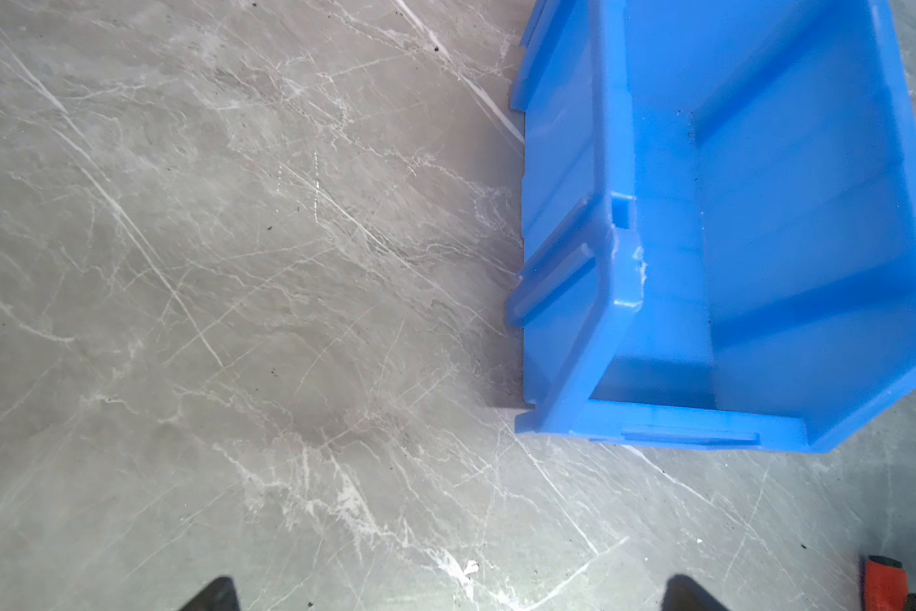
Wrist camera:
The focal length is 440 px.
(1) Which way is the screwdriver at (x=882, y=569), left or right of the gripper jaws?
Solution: Right.
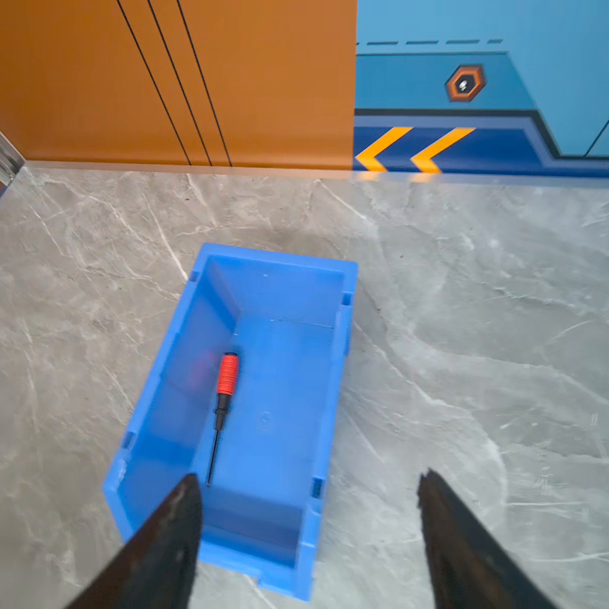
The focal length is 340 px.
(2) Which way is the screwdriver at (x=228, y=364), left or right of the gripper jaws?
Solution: Left.
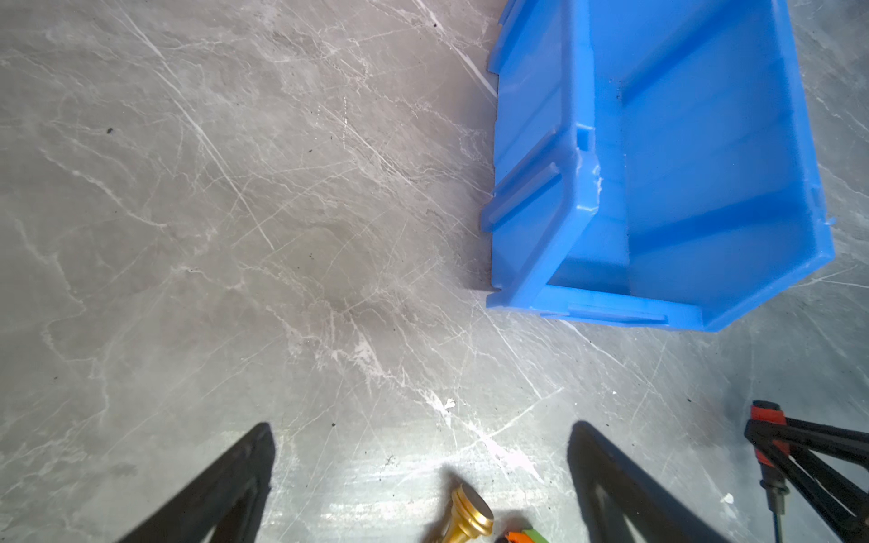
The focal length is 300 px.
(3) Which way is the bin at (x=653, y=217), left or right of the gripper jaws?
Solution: Right.
